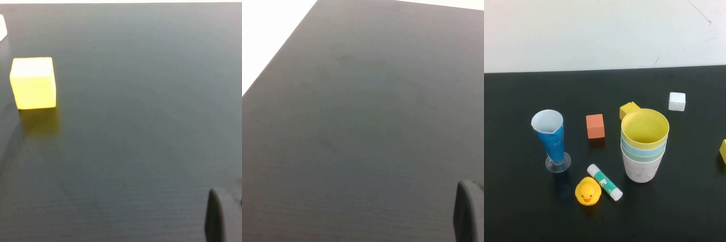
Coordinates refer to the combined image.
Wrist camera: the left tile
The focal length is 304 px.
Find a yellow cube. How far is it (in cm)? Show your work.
Location: (33, 83)
Edges: (31, 57), (34, 108)
Size in pixels = sqrt((34 - 31)^2 + (108 - 57)^2) = 51 px
Real size ≈ 4.4 cm
Distance = focal length * real size / size in pixels = 304 * 4.4 / 51 = 26.2 cm
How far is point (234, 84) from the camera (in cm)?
28.9
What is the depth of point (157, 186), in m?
0.199
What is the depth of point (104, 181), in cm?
20.2
